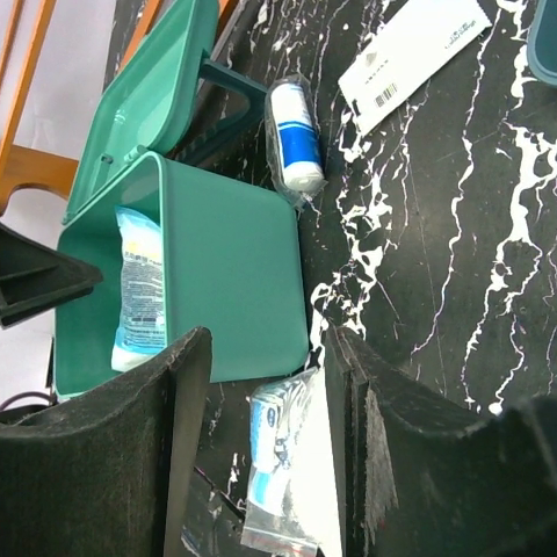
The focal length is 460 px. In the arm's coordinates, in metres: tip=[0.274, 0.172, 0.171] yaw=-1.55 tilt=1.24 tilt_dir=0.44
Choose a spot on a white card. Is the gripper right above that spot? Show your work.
White card: at (424, 35)
Where the gripper would land: (485, 343)
Offset right in the image ~ -0.020 m
Offset up in the image ~ 0.197 m
Image right, in the arm's axes = (cos(yaw), sin(yaw)) = (cos(-1.55), sin(-1.55)) = (0.021, -1.000)
Image up, in the arm's axes = (-sin(yaw), cos(yaw)) = (1.000, 0.021)
Move = offset right * image right + offset up * image up = -0.020 * (0.021, -1.000) + 0.197 * (1.000, 0.021) = (0.197, 0.024) m
Goal = tip + move = (0.274, 0.172) + (0.197, 0.024) = (0.471, 0.196) m
Distance to move = sqrt(0.197**2 + 0.024**2) = 0.198 m
Lined up (within 0.02 m)? 0.198 >= 0.02, so no
